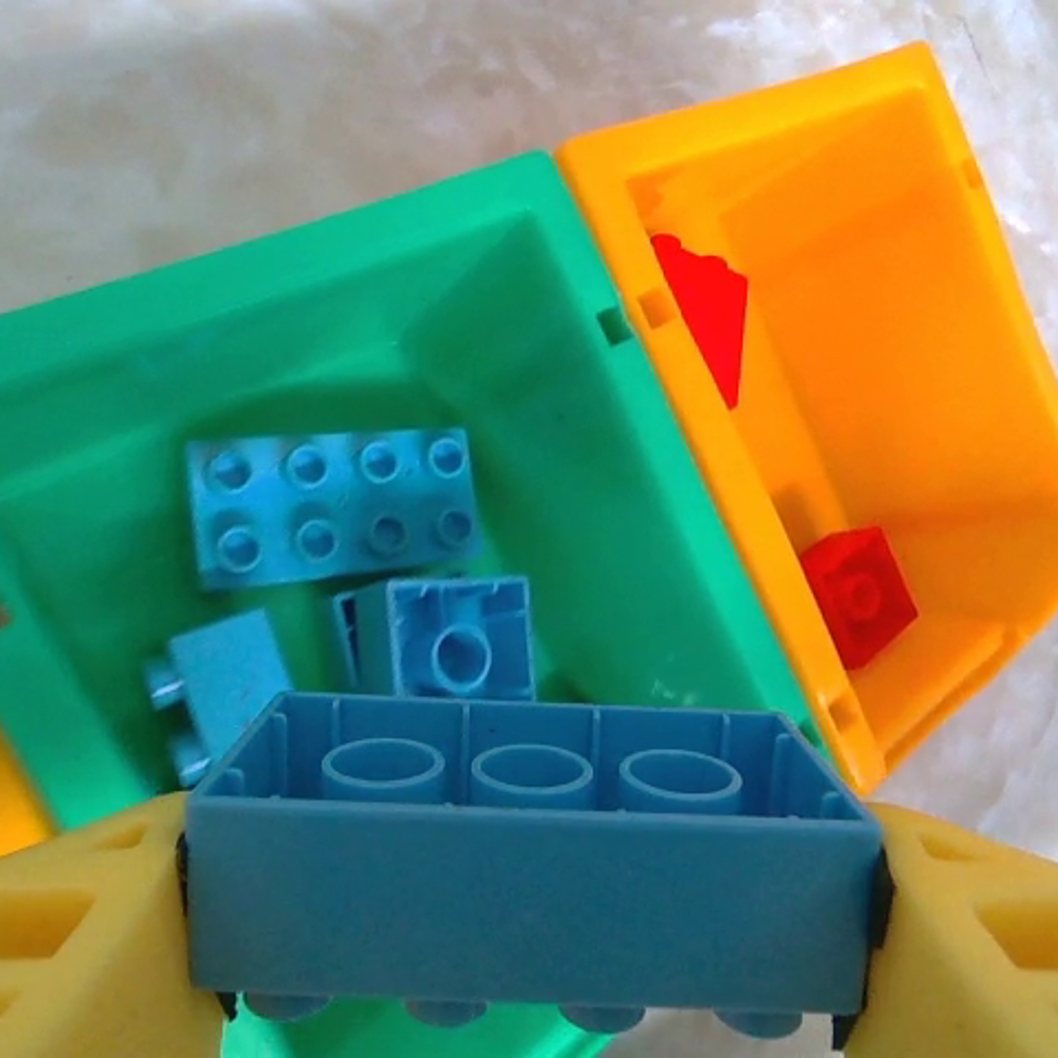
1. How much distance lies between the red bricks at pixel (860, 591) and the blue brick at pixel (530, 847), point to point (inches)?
8.3 in
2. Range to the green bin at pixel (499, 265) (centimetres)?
16.9 cm
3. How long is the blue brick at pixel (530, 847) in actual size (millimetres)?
62 mm
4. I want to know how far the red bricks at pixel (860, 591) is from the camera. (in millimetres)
260 mm
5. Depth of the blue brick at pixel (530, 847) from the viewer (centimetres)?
7.6 cm
